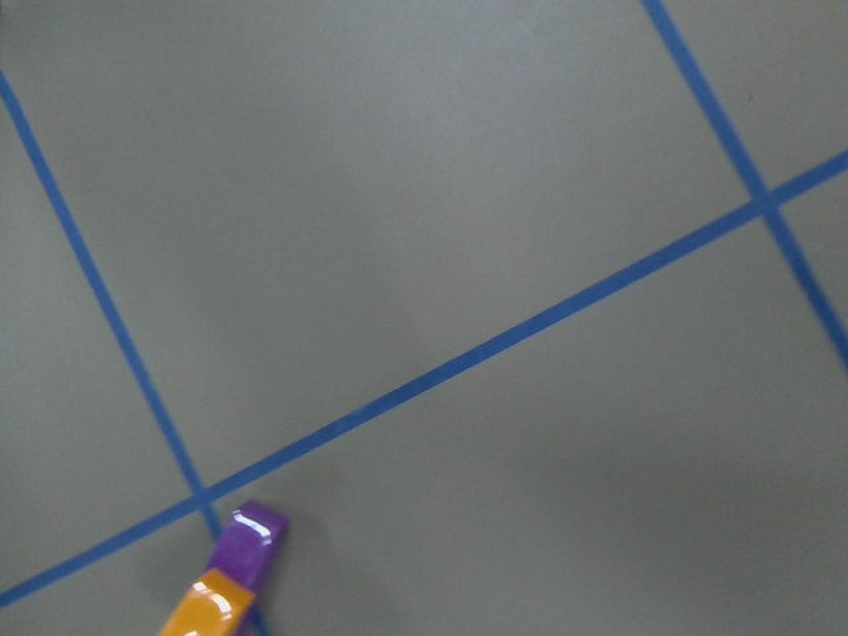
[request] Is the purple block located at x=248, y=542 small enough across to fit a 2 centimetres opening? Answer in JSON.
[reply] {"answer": false}
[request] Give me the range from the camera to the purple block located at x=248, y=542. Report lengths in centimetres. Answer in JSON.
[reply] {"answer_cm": 38.0}
